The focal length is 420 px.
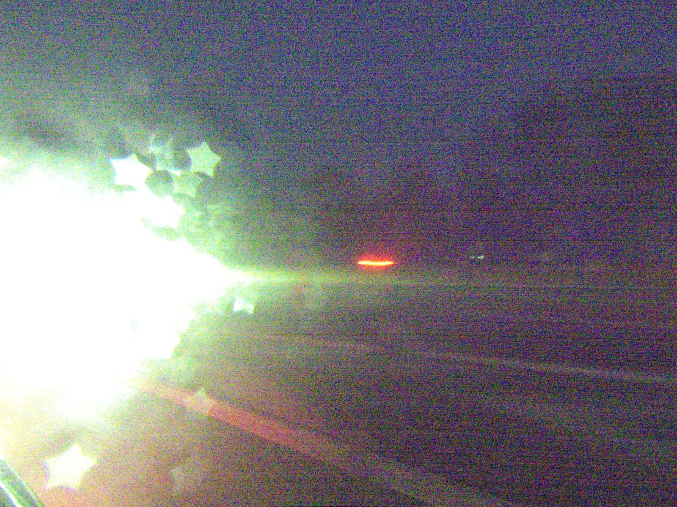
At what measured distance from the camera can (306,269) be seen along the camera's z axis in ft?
72.4

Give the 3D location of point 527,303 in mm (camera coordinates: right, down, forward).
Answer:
(4651, 1197, 10505)

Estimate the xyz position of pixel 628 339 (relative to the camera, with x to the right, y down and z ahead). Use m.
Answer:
(4.55, 1.31, 6.71)

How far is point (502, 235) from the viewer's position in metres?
50.5

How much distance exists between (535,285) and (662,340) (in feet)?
31.8

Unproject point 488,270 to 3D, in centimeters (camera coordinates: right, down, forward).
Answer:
(612, 67, 1741)

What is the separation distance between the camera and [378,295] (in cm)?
1394

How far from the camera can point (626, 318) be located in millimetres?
8451

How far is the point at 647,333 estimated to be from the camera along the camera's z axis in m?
6.97

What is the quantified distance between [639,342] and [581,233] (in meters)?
48.6

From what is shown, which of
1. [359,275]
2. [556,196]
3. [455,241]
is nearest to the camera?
[359,275]

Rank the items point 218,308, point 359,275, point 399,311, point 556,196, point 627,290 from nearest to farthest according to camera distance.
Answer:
point 399,311 < point 218,308 < point 627,290 < point 359,275 < point 556,196

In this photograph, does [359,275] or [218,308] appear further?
[359,275]

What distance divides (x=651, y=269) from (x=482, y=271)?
558 cm

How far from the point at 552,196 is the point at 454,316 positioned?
39.6 m

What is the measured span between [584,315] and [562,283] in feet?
25.9

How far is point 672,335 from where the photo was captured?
682cm

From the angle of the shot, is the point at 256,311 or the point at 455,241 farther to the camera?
the point at 455,241

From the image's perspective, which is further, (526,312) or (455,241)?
(455,241)

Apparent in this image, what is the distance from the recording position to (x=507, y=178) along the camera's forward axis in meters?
50.4

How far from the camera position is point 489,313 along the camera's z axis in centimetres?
943

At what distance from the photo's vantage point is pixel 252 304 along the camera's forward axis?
1240 cm

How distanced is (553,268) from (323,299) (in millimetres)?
9152
